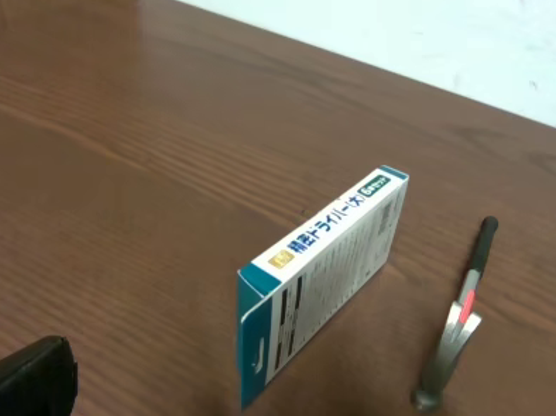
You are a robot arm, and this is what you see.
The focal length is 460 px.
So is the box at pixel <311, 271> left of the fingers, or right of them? left
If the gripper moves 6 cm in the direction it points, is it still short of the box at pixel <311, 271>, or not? yep
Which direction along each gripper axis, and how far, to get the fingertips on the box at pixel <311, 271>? left 1.1 cm, then down 6.2 cm, then forward 11.7 cm
